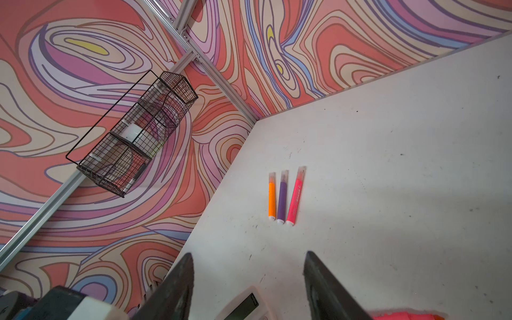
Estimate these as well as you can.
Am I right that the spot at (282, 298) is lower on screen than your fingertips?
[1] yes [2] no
1
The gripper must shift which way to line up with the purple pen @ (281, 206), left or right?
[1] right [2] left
1
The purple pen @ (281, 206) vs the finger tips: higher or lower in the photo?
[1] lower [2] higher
2
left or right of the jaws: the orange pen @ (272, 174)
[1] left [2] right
2
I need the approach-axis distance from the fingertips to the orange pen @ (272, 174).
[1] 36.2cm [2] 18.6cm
1
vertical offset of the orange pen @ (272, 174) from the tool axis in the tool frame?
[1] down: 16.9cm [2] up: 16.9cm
1
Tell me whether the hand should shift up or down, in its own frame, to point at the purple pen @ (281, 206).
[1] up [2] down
2
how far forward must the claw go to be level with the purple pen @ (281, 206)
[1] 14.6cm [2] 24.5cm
2
